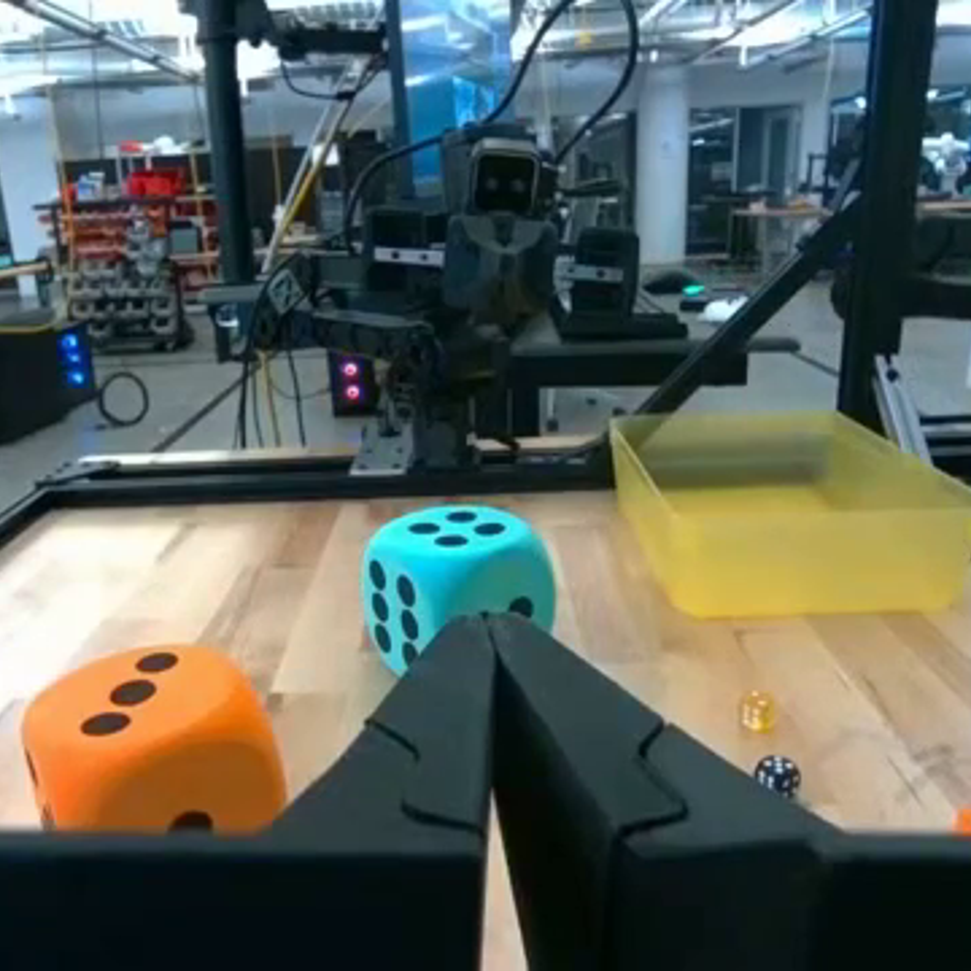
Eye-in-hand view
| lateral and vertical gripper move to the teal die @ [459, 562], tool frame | right by 1.4 cm, then down by 12.6 cm |
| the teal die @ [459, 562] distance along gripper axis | 30.4 cm |
